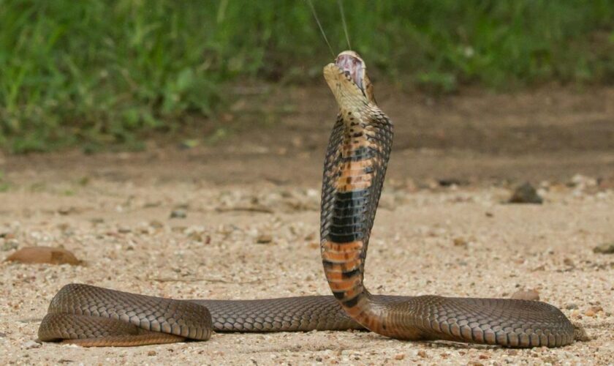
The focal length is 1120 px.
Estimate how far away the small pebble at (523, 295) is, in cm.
525.8
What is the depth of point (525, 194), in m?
8.70
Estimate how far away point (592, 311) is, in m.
4.98
